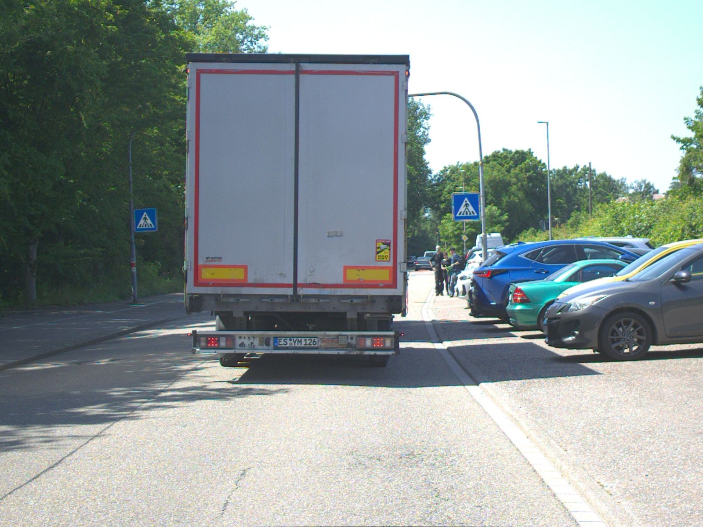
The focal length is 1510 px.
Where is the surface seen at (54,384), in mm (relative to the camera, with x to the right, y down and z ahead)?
(-3951, 1593, 20090)

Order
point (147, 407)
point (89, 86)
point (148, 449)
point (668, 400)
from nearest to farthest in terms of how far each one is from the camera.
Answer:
1. point (148, 449)
2. point (668, 400)
3. point (147, 407)
4. point (89, 86)

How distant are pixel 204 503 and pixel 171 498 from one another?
342 millimetres

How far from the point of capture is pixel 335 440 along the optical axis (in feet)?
41.4

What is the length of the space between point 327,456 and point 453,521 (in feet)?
10.2

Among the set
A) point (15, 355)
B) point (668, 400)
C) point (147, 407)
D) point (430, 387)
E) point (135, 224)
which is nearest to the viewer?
point (668, 400)

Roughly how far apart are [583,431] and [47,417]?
5695mm

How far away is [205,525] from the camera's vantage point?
28.5 feet

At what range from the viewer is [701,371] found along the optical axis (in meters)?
18.2

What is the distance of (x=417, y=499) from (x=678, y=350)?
1003 centimetres

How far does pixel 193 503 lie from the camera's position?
944cm

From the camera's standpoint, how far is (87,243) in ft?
174

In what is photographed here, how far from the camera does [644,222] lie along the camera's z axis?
47816mm

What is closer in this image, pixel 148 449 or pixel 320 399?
pixel 148 449

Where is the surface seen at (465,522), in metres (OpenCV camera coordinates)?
(0.65, 1.47, 8.59)

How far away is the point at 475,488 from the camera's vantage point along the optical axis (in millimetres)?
9806

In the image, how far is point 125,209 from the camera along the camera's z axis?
55673 mm

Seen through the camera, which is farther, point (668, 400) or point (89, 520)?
point (668, 400)

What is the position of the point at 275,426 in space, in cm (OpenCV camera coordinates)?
(-69, 147, 1371)

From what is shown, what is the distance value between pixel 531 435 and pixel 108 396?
253 inches

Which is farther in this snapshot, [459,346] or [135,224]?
[135,224]

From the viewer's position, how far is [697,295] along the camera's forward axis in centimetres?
1877

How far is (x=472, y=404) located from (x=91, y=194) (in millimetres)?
32881
